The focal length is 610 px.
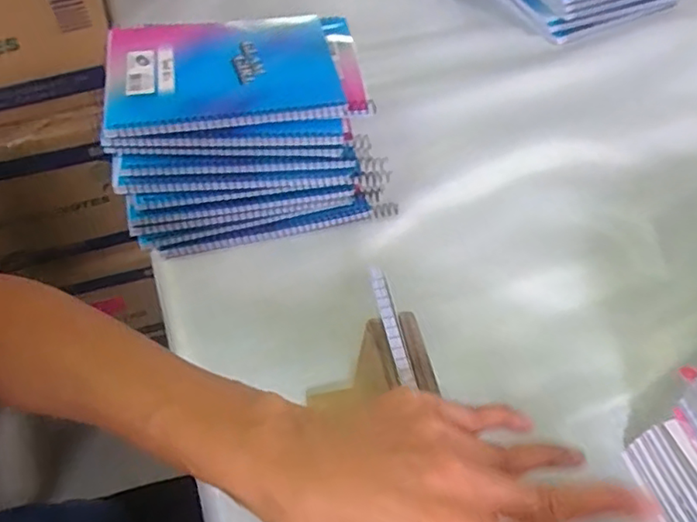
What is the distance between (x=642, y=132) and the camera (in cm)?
67.6

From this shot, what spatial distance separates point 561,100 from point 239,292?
0.428 m

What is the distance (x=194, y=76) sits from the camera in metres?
0.505

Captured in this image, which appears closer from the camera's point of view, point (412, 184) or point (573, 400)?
point (573, 400)

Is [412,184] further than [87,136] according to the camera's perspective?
No

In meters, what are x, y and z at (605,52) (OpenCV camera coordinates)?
(0.307, -0.253, 0.746)

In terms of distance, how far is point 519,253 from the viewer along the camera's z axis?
0.569m

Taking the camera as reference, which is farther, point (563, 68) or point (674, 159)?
point (563, 68)

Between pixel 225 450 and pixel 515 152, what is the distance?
47.5 centimetres

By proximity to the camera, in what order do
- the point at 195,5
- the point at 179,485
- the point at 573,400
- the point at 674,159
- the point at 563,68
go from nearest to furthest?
the point at 573,400 → the point at 179,485 → the point at 674,159 → the point at 563,68 → the point at 195,5

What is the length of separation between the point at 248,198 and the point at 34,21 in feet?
1.244

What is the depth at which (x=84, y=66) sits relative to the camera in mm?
731

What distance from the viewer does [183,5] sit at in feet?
2.753

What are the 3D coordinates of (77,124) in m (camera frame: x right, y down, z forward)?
(-0.363, -0.183, 0.774)

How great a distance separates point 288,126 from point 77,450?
105.1cm

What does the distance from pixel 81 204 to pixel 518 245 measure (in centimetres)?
64.8

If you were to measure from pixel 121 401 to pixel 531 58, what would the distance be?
64.5 cm

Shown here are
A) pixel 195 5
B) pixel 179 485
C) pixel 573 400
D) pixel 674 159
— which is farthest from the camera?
pixel 195 5

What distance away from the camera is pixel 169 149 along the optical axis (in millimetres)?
489

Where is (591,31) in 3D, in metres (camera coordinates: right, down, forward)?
(0.295, -0.284, 0.759)

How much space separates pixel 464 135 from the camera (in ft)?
2.137

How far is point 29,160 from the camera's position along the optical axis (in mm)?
788

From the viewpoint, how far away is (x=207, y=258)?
1.767 ft
